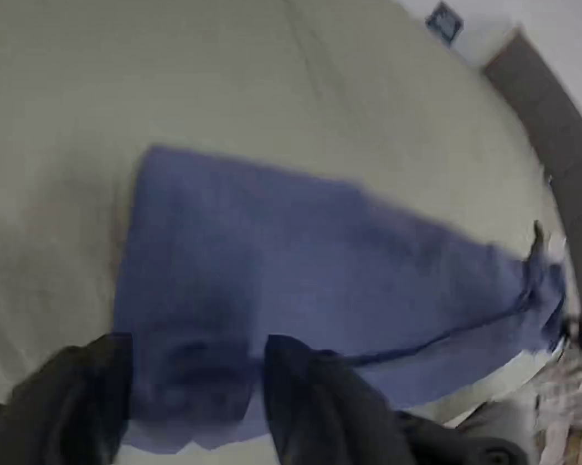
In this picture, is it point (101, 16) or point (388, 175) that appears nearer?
point (101, 16)

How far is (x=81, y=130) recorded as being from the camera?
14.9 centimetres

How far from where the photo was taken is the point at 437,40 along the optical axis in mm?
986

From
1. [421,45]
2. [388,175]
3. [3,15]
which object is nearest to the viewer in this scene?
[3,15]

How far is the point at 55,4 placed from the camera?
15.8cm

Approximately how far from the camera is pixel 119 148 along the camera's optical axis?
0.161m

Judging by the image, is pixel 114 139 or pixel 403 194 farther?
pixel 403 194

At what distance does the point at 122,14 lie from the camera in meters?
0.192

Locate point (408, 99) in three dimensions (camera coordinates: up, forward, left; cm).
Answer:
(19.2, 43.6, -18.8)

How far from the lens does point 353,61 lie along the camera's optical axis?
0.378 meters

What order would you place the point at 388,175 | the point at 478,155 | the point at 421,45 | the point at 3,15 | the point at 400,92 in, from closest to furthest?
the point at 3,15
the point at 388,175
the point at 400,92
the point at 478,155
the point at 421,45

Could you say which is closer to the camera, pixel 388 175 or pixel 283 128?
pixel 283 128

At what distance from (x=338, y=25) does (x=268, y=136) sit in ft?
1.041

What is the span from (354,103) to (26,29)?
1.057 feet

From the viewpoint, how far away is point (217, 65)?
0.228 metres

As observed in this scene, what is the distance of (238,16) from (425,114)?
0.318m

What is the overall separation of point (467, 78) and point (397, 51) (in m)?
0.600

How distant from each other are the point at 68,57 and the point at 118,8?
0.083 m

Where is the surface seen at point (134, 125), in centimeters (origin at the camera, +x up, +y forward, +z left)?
(6.7, 17.0, 9.5)

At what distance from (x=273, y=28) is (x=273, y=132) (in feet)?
0.536

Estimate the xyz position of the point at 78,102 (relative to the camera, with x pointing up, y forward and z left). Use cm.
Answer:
(8.2, 15.1, 12.8)

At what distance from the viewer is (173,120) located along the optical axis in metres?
0.187

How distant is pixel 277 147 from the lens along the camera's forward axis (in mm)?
232
